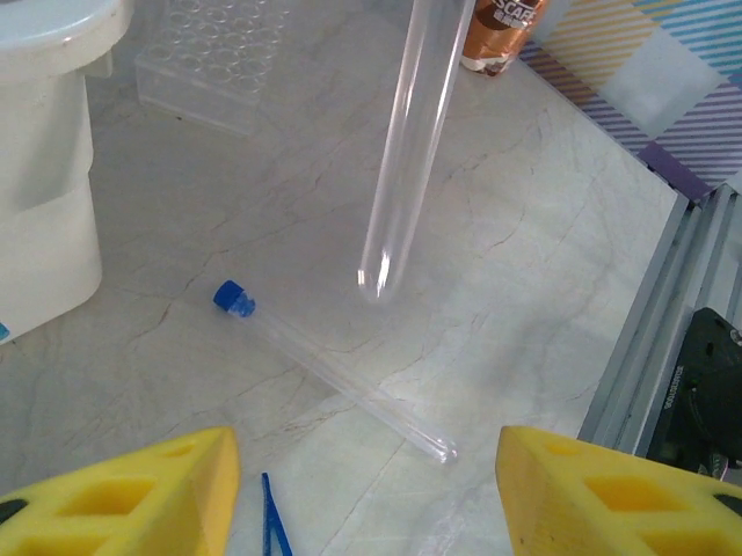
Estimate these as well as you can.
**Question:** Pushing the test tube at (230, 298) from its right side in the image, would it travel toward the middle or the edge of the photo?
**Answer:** the edge

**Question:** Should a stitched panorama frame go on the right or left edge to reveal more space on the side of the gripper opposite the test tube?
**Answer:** right

